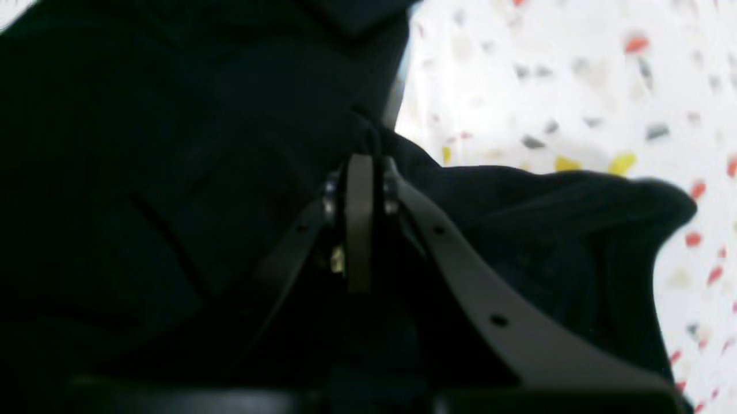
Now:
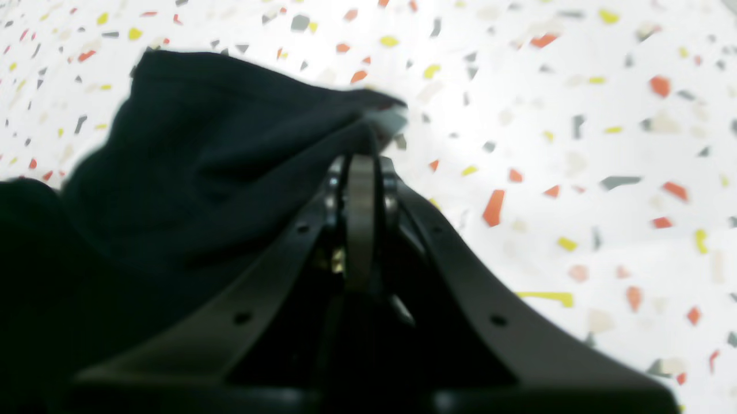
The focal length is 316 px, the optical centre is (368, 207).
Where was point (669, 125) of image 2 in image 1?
out of view
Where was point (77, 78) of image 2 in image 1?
out of view
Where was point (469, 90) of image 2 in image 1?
out of view
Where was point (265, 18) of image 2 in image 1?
out of view
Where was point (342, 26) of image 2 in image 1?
out of view
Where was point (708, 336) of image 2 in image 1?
out of view
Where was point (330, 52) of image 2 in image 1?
out of view
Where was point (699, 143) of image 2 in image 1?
out of view
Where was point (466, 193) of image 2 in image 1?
out of view
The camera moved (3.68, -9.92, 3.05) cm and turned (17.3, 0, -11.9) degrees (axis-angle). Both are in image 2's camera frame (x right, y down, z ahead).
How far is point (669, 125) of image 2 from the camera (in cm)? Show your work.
Match in image 1: out of view, so can't triangulate
Depth by eye ≈ 16.5 cm
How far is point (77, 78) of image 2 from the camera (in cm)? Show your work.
Match in image 1: out of view, so can't triangulate
Depth by eye ≈ 22.5 cm
